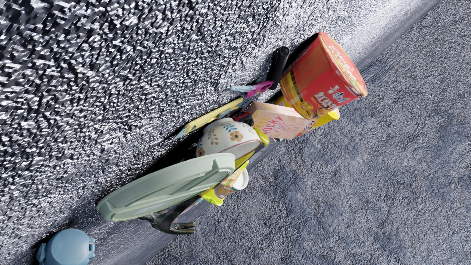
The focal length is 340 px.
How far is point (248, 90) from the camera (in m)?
0.525
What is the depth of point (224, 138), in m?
0.545
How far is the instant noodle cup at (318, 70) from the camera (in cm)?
61.6
